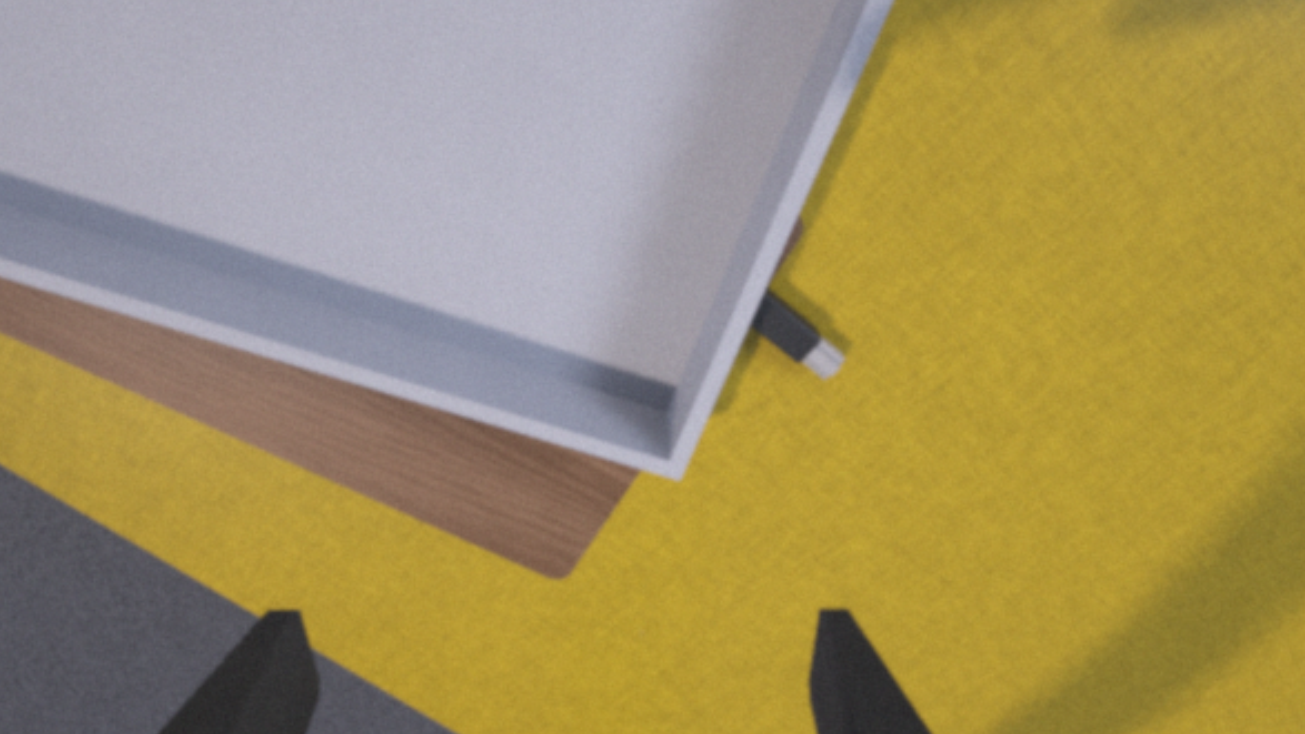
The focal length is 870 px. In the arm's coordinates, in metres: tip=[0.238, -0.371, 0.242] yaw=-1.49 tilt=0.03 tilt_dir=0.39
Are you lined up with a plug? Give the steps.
Plug: pixel (794, 334)
Going straight down, the gripper lands at: (614, 187)
Error right in the picture ≈ 0.072 m
Error up in the picture ≈ -0.056 m
Picture right, in the arm's axes = (cos(yaw), sin(yaw)) = (cos(-1.49), sin(-1.49)) = (0.081, -0.997)
Picture up, in the arm's axes = (-sin(yaw), cos(yaw)) = (0.997, 0.081)
Move = error right · picture right + error up · picture up = 0.072 · (0.081, -0.997) + (-0.056) · (0.997, 0.081) = (-0.050, -0.076) m
Goal = tip + move = (0.238, -0.371) + (-0.050, -0.076) = (0.188, -0.447) m
Distance to move = √((-0.050)² + (-0.076)²) = 0.091 m
Lined up (within 0.02 m)? 0.091 ≥ 0.02, so no
